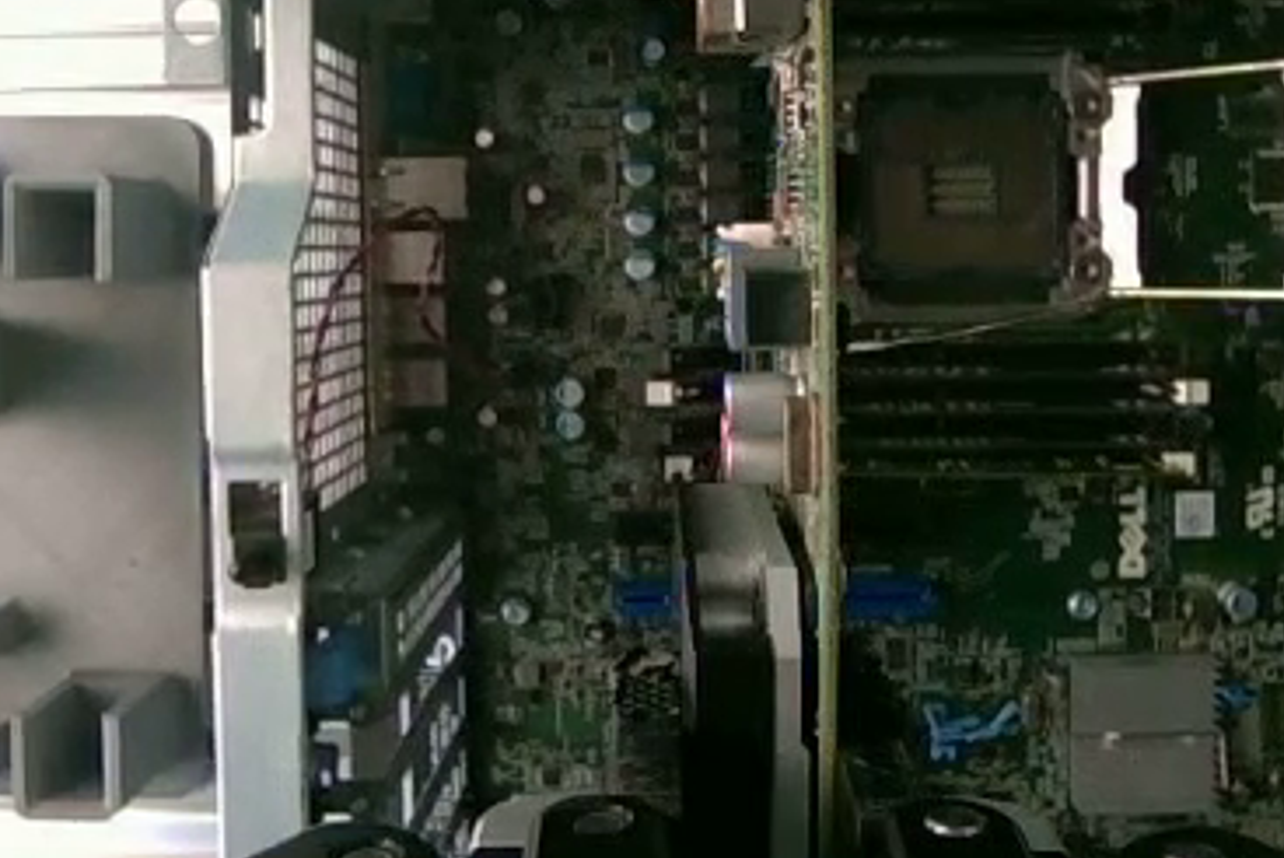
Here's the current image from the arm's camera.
1. For a two-finger grasp, how wide is the square processor socket at (977, 155)? [metres]
0.07 m
2. Please tell me the depth of the square processor socket at (977, 155) as seen from the camera. [metres]
0.39 m
